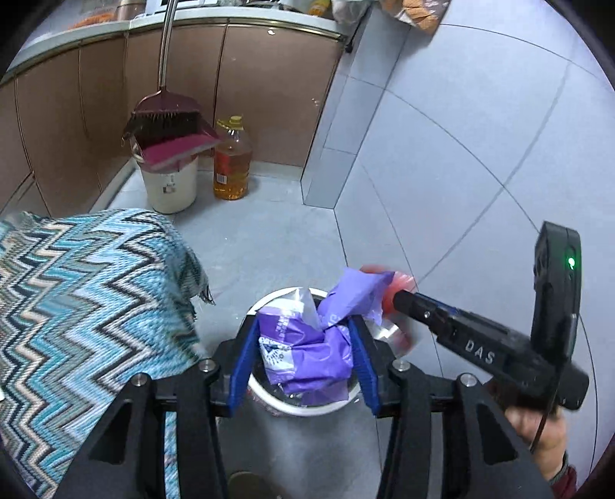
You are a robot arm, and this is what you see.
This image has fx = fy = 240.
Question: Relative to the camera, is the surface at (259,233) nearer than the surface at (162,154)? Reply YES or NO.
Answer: NO

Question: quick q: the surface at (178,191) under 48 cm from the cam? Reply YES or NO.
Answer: NO

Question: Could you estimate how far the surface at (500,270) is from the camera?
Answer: approximately 28.2 cm

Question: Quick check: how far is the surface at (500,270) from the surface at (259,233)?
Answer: approximately 78.1 cm

